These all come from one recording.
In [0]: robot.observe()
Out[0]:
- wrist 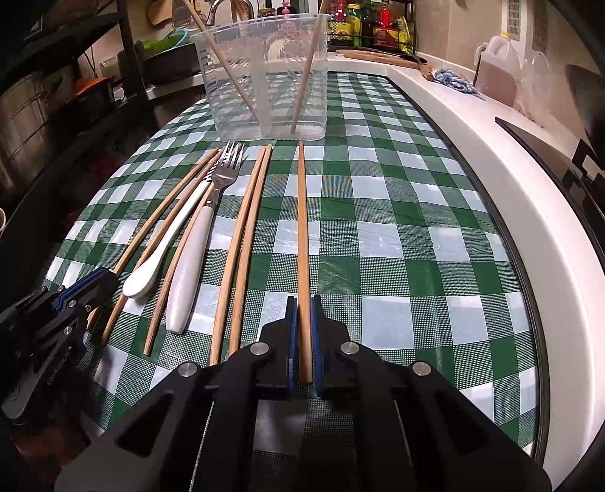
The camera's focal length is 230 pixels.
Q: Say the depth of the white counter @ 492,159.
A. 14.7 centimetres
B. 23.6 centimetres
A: A.
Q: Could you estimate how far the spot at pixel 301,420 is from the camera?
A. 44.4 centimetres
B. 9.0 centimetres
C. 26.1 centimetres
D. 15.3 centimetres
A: B.
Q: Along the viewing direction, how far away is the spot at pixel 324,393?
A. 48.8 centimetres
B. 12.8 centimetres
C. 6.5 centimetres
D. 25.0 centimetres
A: C.
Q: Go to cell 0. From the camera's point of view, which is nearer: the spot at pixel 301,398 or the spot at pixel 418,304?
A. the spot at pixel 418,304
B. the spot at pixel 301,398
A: B.
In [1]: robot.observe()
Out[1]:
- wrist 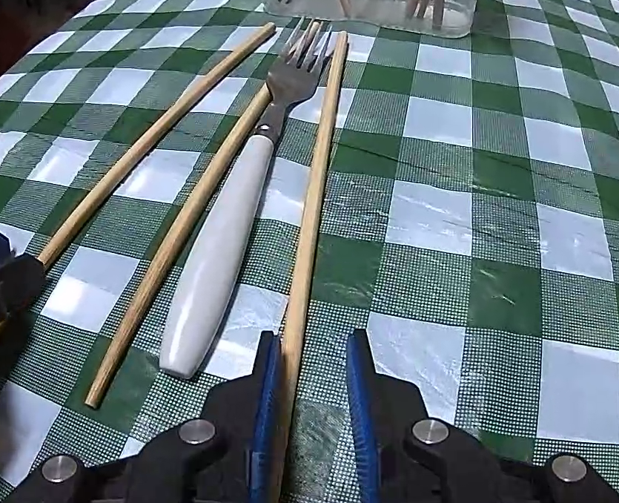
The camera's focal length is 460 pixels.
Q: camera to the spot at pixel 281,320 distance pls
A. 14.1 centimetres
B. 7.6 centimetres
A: A.
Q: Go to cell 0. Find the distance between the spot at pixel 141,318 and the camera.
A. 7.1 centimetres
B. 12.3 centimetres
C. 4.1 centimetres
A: B.
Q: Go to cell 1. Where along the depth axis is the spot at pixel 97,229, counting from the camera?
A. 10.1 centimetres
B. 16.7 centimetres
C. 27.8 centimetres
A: B.
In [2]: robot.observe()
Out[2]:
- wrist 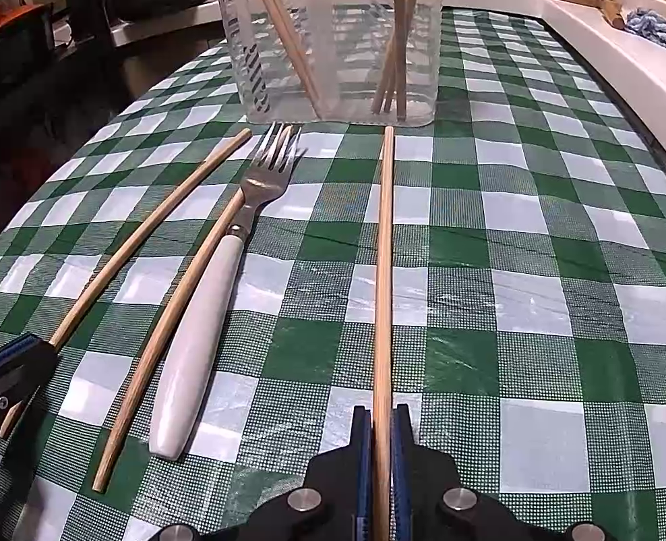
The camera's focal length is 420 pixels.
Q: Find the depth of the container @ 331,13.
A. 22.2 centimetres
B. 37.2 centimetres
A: A.
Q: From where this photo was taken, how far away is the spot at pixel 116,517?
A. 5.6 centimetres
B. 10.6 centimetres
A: B.
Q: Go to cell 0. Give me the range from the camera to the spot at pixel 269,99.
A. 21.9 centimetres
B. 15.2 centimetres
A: A.
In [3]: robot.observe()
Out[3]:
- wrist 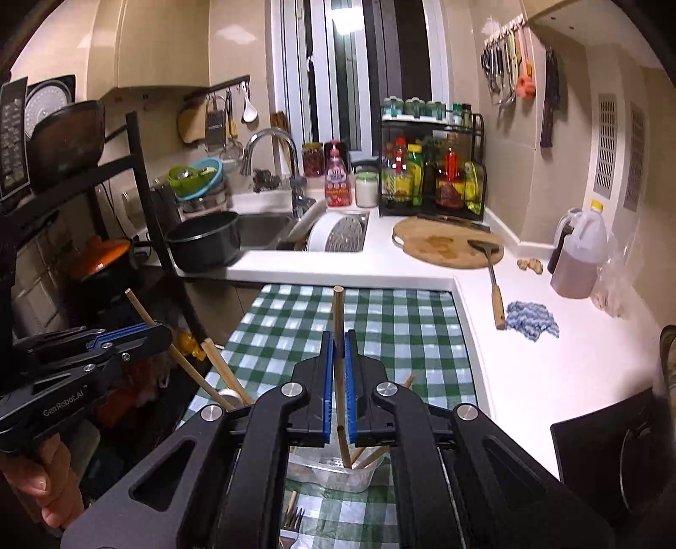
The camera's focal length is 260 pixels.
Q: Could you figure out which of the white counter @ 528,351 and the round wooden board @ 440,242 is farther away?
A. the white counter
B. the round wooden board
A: B.
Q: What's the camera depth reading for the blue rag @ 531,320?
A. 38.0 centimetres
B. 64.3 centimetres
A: A.
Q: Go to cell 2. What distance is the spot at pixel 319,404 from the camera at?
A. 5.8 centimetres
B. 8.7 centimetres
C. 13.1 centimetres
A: C.
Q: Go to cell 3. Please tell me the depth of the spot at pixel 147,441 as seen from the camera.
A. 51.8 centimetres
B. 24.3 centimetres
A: A.
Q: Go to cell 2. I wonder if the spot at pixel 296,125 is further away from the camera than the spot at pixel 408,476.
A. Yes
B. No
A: A.
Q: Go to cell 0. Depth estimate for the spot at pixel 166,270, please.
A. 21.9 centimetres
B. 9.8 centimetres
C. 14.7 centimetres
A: C.
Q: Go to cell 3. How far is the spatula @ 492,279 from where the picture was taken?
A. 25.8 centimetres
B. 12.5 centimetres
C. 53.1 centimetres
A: C.
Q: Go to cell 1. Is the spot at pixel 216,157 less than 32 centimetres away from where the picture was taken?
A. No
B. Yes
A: B.
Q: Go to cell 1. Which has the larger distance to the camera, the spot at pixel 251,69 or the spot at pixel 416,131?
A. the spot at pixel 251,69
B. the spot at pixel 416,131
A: A.
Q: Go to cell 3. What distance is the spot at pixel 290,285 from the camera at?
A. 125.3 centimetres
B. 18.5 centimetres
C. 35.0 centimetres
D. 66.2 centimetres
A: D.
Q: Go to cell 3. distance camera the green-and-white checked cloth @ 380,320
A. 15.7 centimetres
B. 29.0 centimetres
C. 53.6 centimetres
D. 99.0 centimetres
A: C.
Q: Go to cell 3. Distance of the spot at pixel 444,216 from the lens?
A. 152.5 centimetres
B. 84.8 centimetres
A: B.
